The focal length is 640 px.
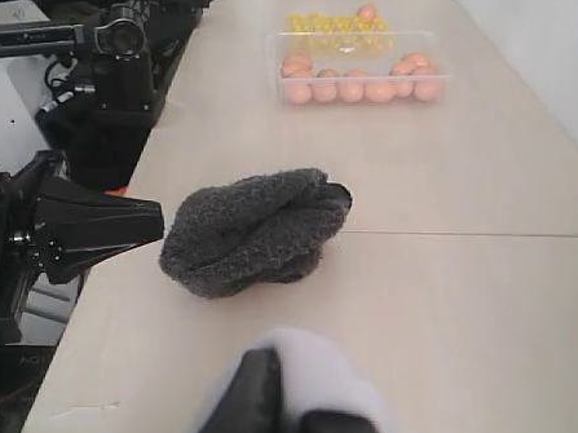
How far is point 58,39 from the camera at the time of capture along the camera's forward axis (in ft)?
3.364

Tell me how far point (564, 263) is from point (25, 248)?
650 millimetres

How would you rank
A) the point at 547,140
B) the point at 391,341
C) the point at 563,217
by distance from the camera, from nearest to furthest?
the point at 391,341 < the point at 563,217 < the point at 547,140

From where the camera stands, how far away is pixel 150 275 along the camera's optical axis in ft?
2.454

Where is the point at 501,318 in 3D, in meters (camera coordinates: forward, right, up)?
(0.708, 0.234, -0.113)

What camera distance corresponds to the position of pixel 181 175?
37.43 inches

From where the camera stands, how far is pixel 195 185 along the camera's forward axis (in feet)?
3.042

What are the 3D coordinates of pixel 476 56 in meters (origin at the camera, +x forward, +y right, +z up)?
(1.435, 0.418, 0.358)

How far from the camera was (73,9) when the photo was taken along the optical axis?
102.1cm

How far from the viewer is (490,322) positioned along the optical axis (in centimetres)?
70.3

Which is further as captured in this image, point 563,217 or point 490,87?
point 490,87

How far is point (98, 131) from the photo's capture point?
1.107 m

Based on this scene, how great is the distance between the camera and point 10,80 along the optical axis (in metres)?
1.148

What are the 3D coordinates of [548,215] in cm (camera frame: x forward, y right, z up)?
(89.3, 36.0, 0.2)

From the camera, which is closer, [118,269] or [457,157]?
[118,269]

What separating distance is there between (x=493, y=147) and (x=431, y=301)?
0.428 metres

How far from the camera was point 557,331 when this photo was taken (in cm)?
69.5

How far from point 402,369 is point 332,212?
20.2 cm

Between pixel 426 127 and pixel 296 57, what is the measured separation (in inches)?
11.65

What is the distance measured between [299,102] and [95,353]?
0.672 meters

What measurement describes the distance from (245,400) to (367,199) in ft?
2.707

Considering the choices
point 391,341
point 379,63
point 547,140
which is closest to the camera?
point 391,341

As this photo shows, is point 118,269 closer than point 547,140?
Yes
